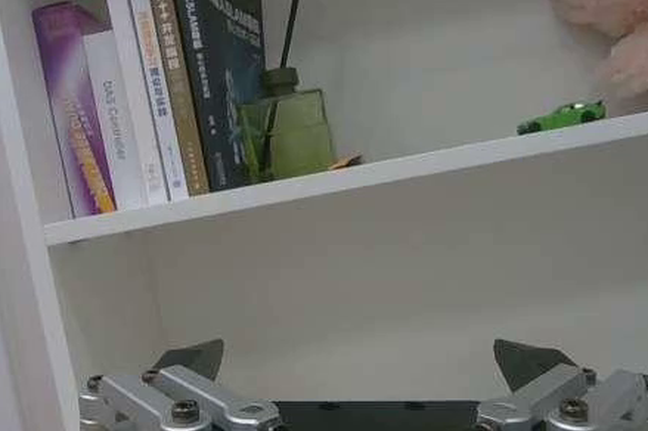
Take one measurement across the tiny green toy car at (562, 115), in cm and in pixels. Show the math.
Real span ≈ 7.8 cm
Endpoints: (520, 124), (604, 108)
Span in the image = sqrt((604 - 520)^2 + (124 - 108)^2) = 86 px
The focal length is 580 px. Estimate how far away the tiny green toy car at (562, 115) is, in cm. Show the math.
Distance from the camera = focal length * real span / span in the image = 580 * 7.8 / 86 = 52.6 cm
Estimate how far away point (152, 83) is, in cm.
53.7
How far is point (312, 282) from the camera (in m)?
0.732
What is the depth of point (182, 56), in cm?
53.5
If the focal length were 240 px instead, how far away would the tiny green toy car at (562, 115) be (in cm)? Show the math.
Distance from the camera = focal length * real span / span in the image = 240 * 7.8 / 86 = 21.8 cm
